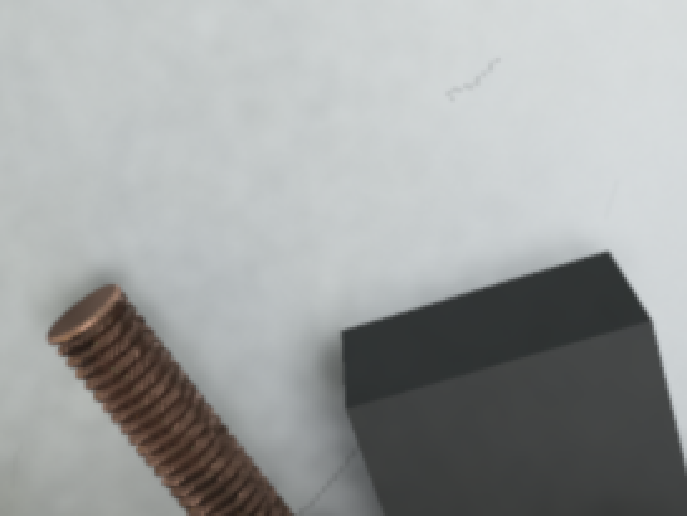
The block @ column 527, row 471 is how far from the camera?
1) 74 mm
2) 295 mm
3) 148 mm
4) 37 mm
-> 3) 148 mm
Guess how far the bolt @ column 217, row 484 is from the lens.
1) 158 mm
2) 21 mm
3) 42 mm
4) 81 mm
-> 1) 158 mm
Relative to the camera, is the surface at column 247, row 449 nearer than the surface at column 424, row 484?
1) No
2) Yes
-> 1) No
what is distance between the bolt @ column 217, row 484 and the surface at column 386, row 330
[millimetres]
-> 30 mm
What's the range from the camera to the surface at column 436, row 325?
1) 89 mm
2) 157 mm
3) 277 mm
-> 2) 157 mm
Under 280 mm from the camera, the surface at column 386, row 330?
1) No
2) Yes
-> 2) Yes
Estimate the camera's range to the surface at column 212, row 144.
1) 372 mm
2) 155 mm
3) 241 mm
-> 2) 155 mm
